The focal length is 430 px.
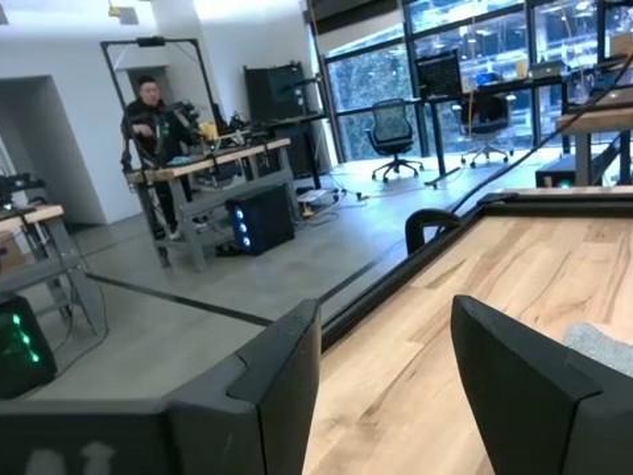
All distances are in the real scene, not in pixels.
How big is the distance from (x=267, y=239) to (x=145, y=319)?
105.6 cm

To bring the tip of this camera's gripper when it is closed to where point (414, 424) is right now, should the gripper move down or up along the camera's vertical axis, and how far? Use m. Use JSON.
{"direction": "down", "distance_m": 0.129}

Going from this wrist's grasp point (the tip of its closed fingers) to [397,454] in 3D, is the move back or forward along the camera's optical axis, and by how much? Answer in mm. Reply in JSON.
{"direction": "forward", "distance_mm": 202}

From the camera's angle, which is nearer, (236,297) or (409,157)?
(236,297)

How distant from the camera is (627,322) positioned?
0.389m

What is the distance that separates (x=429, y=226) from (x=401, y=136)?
380.6cm

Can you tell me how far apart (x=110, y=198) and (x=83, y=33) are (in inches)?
65.26

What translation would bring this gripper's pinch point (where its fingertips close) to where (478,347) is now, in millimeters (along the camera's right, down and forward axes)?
(16, 3, -23)

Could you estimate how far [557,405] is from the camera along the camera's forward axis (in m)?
0.059

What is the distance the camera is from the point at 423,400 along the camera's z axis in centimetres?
35.8

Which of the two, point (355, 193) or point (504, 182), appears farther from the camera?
point (355, 193)

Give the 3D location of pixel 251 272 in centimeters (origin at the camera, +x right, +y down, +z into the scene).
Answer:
(-42.8, 23.2, 287.1)

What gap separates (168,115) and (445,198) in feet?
7.328

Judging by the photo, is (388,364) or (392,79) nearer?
(388,364)

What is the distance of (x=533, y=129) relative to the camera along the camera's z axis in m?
3.728

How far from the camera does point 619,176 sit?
232.0 cm

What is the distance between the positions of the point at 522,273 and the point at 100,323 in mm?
2447

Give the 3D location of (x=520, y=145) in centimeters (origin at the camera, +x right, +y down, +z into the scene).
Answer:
(188.2, -84.7, 382.0)

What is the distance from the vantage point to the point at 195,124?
124.64 inches

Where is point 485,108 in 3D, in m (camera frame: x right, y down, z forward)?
(1.491, -1.131, 3.661)

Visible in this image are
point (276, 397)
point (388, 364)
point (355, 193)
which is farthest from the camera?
point (355, 193)

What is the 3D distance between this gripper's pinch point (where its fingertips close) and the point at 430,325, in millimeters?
382

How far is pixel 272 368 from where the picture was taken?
0.068 m

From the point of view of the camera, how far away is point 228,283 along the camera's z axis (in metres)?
2.769

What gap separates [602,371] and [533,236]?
25.05 inches

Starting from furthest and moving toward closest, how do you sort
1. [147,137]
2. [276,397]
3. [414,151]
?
1. [414,151]
2. [147,137]
3. [276,397]

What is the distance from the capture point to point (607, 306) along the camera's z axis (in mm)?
421
